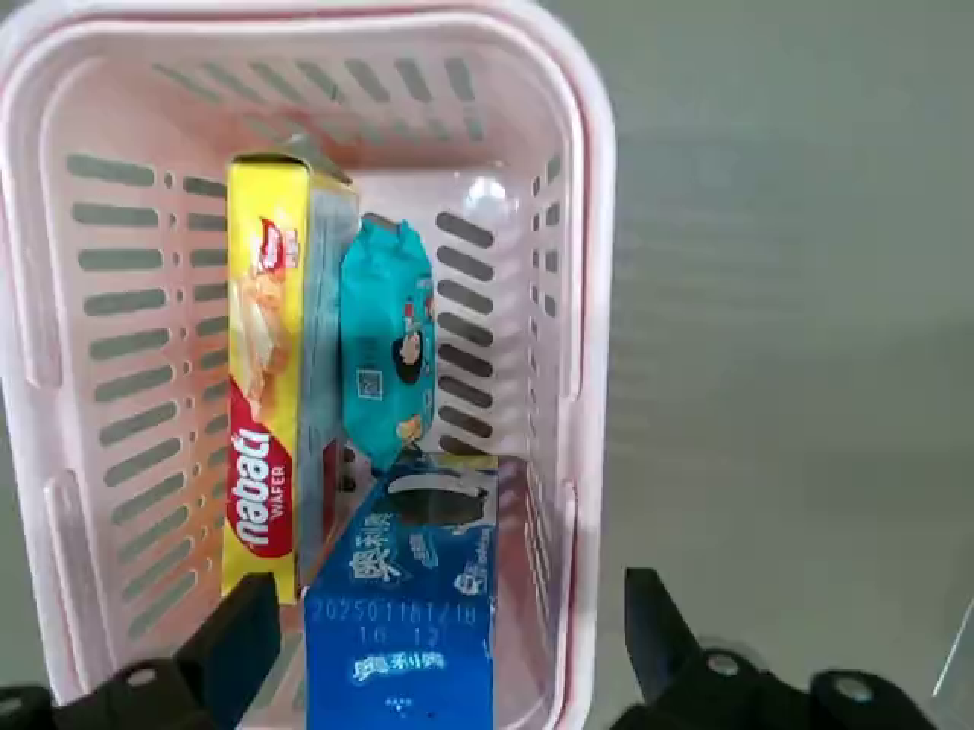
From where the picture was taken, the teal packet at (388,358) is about 0.29 meters away.
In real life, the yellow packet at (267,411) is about 0.20 meters long.
